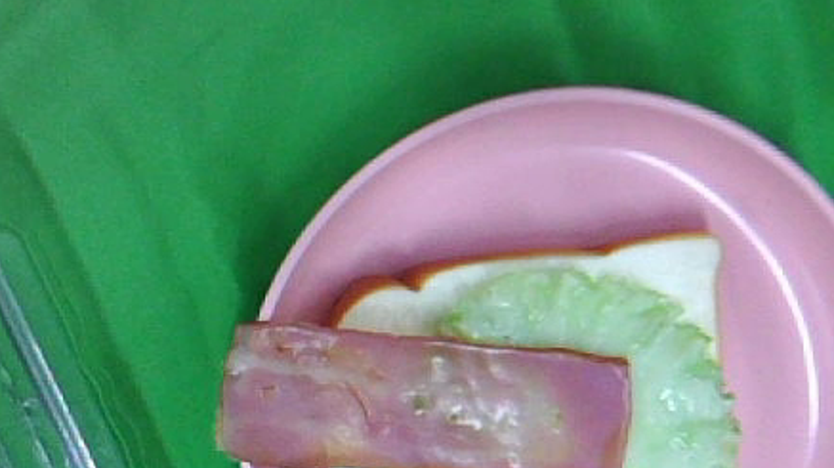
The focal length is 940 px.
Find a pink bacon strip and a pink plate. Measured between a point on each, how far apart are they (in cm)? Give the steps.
Pink bacon strip: at (317, 396), depth ≈ 28.0 cm
Pink plate: at (550, 167), depth ≈ 30.3 cm
Offset across the image ≈ 10.1 cm
Depth offset = 30.3 − 28.0 = 2.3 cm
Total distance = √(offset across the image² + depth offset²) = √(10.1² + 2.3²) = 10.4 cm
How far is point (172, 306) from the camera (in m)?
0.309
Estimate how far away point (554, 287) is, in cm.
29.2
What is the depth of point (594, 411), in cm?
29.0
